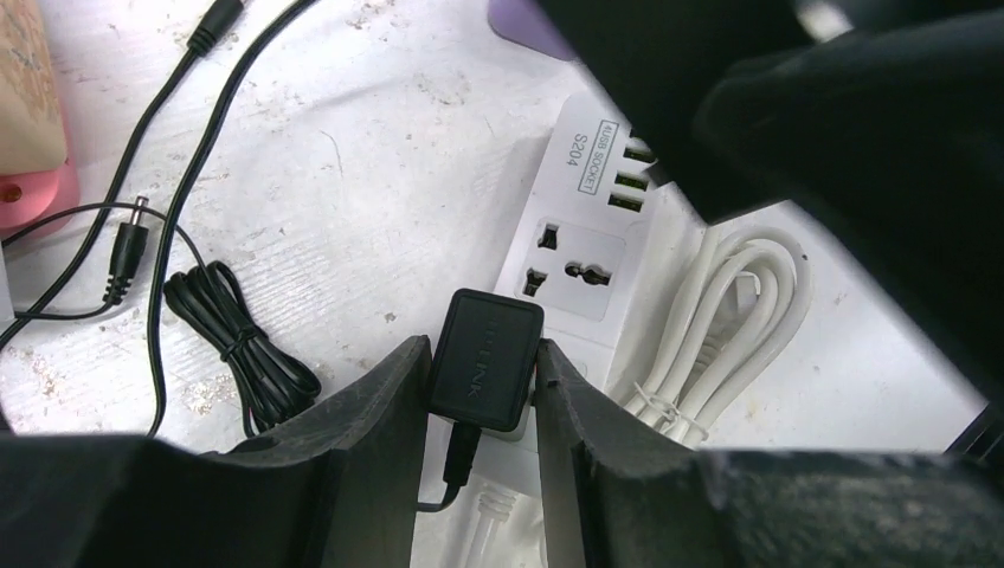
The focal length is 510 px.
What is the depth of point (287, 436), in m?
0.077
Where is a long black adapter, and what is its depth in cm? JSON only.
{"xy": [493, 328], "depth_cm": 13.8}
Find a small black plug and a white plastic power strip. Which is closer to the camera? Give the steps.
Small black plug: at (130, 239), depth ≈ 16.5 cm
White plastic power strip: at (577, 251), depth ≈ 20.5 cm
Depths: 16.5 < 20.5
Closer to the camera: small black plug
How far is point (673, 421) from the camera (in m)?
0.212
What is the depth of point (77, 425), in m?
0.163
